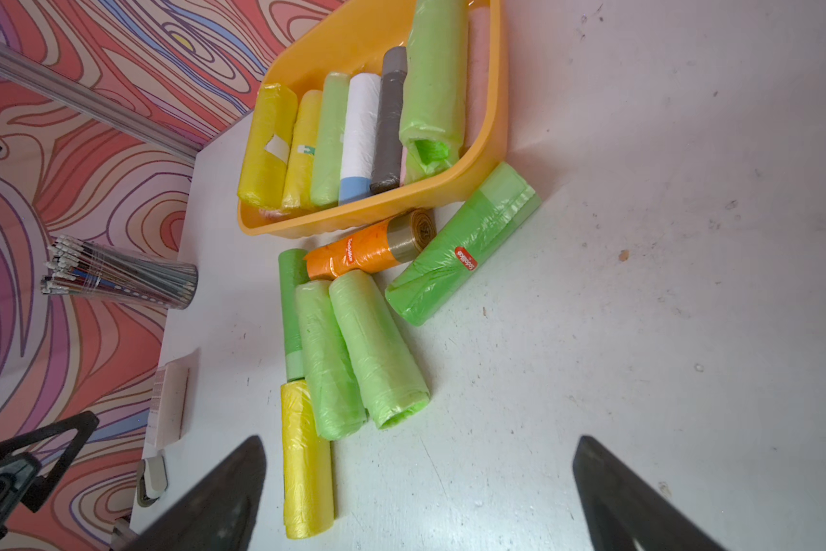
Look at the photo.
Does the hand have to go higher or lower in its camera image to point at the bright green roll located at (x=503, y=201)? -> up
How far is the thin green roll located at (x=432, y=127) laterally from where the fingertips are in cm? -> 0.8 right
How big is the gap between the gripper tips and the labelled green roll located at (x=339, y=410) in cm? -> 22.9
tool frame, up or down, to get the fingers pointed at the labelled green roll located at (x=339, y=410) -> down
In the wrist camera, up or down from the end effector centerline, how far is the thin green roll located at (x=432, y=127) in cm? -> 6.9 up
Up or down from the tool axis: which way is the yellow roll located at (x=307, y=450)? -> down
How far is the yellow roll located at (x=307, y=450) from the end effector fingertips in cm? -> 28.0
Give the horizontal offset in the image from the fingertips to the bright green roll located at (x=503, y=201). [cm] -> 6.4 right
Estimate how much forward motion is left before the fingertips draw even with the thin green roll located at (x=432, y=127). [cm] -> 19.7
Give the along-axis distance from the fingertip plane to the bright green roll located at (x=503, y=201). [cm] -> 18.6
